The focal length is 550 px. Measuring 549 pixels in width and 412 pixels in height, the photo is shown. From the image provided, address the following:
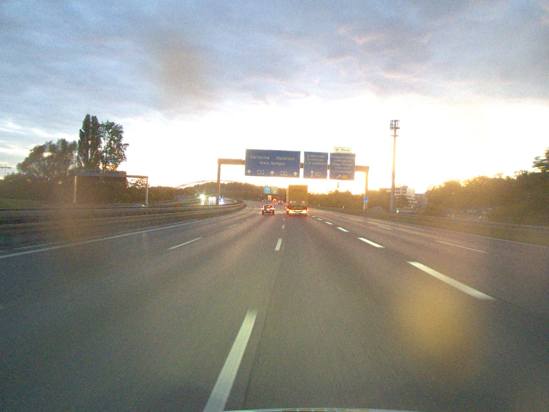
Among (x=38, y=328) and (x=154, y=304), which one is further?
(x=154, y=304)

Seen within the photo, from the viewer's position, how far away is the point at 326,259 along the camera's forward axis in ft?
51.4

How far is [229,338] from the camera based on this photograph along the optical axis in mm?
6434

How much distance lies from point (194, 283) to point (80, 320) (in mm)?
3687

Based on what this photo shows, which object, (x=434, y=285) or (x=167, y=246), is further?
(x=167, y=246)

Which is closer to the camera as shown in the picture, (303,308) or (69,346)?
(69,346)

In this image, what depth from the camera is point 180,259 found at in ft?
51.9

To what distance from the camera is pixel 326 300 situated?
8.93 metres

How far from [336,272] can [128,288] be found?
4.79 meters

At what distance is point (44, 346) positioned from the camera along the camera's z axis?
20.0 ft

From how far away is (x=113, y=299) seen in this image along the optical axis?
355 inches

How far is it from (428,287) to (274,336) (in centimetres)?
504

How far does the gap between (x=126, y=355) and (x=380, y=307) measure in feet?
13.3

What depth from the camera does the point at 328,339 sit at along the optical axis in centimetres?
631

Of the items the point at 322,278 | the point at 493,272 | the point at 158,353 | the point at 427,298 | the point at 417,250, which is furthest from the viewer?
the point at 417,250

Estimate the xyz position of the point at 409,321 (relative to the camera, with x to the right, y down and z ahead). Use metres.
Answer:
(1.82, 1.48, 7.38)

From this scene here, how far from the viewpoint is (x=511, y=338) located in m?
6.51

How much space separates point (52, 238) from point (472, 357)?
21886 mm

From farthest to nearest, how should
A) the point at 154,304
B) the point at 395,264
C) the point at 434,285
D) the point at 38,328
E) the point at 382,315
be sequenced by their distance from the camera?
the point at 395,264
the point at 434,285
the point at 154,304
the point at 382,315
the point at 38,328

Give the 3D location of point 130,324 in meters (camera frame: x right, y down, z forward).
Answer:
(-1.84, 1.44, 7.16)

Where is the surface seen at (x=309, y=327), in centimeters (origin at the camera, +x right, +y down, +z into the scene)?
(45, 147, 707)

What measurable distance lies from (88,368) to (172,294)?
4231 mm

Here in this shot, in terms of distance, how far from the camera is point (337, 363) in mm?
5383
